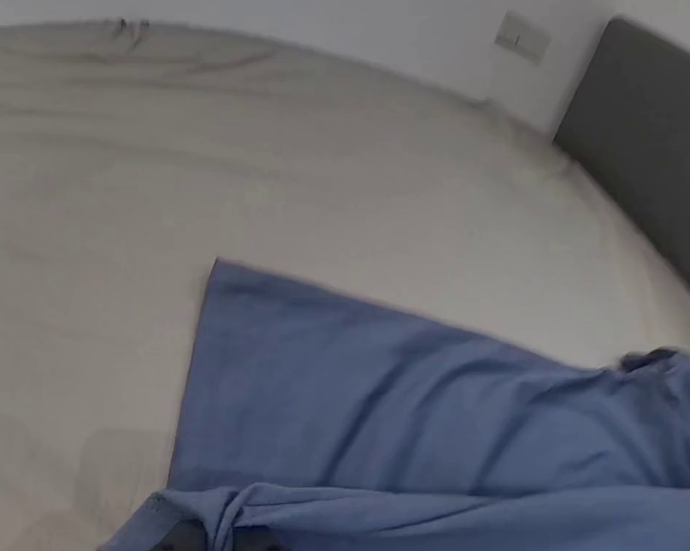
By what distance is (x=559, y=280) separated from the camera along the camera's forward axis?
508 millimetres

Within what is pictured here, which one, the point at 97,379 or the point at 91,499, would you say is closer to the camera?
the point at 91,499

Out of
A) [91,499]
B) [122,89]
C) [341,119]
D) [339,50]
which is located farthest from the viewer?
[339,50]

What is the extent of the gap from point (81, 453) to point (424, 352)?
24.7cm

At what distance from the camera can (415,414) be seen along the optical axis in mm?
271

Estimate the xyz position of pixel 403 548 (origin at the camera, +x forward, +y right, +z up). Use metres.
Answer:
(0.203, 0.042, -0.149)

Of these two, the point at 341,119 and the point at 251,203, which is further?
the point at 341,119

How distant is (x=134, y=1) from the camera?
0.784 metres

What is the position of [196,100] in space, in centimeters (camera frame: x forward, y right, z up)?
(53.5, -19.2, 25.4)

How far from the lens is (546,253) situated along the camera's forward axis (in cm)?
54.8

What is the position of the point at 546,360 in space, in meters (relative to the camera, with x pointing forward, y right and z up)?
(0.380, 0.200, -0.072)

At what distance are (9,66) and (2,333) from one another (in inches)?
24.46

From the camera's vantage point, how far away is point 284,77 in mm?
712

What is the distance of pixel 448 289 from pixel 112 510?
33.2 cm

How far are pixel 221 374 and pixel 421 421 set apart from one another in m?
0.136

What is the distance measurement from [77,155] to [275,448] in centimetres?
35.8

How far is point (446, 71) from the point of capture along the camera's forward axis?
109.5 centimetres

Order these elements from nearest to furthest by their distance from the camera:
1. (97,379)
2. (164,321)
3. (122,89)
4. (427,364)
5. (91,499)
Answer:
1. (91,499)
2. (97,379)
3. (164,321)
4. (427,364)
5. (122,89)

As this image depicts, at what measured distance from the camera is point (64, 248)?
0.270m

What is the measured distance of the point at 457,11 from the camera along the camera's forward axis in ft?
3.200

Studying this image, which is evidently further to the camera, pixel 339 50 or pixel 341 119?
pixel 339 50

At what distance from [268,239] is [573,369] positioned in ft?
1.064

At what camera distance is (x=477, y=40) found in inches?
41.02
